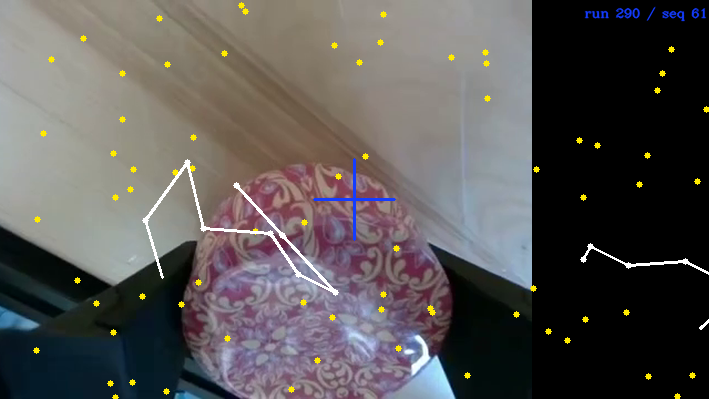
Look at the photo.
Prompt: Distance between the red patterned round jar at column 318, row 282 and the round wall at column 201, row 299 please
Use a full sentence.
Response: As the crow flies, the red patterned round jar at column 318, row 282 to the round wall at column 201, row 299 is 3 cm.

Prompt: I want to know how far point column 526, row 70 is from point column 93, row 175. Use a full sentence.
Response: Between point column 526, row 70 and point column 93, row 175, the distance is 13 cm.

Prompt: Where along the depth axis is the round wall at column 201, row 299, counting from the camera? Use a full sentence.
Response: In this image, the depth of the round wall at column 201, row 299 is roughly 8 cm.

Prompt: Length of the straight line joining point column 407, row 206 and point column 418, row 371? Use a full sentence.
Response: Taking depth into account, point column 407, row 206 and point column 418, row 371 are 5 cm apart.

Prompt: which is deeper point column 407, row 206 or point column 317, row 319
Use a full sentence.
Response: Seen from the camera, of point column 407, row 206 and point column 317, row 319 the further one is point column 407, row 206.

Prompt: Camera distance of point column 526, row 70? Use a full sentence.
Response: Measured from the camera, point column 526, row 70 is 9 cm away.

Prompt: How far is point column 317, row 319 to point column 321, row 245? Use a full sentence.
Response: Taking depth into account, point column 317, row 319 and point column 321, row 245 are 2 cm apart.

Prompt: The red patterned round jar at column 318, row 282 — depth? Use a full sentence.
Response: Looking through the camera, the red patterned round jar at column 318, row 282 is about 8 cm away.

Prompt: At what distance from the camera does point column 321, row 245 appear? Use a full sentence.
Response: In this image, the depth of point column 321, row 245 is roughly 8 cm.

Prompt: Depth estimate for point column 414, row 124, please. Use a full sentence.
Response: In this image, the depth of point column 414, row 124 is roughly 10 cm.

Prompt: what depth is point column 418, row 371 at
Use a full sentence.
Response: The distance from the camera to point column 418, row 371 is 9 cm.

